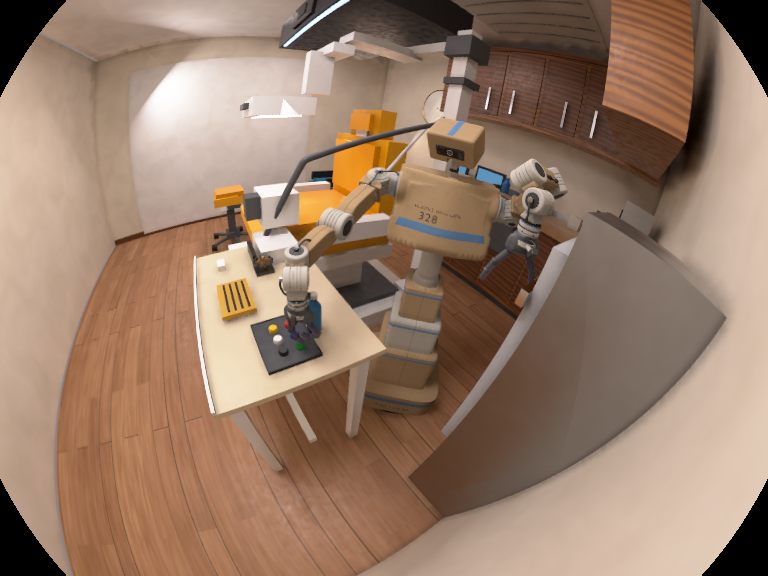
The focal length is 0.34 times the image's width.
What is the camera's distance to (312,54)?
50.50 inches

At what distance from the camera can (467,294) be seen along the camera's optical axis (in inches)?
106.94

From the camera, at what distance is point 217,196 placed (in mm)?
2398

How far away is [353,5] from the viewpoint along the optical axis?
88.0 centimetres

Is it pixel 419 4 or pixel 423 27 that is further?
pixel 423 27

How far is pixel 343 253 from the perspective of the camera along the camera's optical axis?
1777 millimetres

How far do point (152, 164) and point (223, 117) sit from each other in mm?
1263

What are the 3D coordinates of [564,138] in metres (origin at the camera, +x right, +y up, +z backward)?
(1.653, 1.369, -1.679)

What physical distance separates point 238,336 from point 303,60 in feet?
13.971

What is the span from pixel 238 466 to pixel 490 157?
383.5 cm

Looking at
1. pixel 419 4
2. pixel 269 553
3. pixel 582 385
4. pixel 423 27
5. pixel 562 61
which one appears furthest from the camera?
pixel 562 61

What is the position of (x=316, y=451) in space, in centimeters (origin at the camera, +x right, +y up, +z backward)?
(-37.7, -91.4, -121.1)

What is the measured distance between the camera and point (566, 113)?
5.067ft

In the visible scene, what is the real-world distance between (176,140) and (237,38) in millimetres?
1745

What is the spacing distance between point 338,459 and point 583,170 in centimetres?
326.2

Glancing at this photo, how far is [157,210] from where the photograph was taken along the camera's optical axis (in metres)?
2.747

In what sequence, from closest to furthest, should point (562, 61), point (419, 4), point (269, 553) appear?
point (269, 553), point (419, 4), point (562, 61)

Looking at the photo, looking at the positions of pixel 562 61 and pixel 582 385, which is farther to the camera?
pixel 562 61

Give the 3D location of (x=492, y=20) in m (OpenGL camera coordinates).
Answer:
(1.045, 2.576, -1.355)

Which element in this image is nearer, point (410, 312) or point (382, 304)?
point (410, 312)

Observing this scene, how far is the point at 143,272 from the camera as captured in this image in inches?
84.04

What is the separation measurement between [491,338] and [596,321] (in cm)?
197.5

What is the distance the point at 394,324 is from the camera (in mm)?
1228
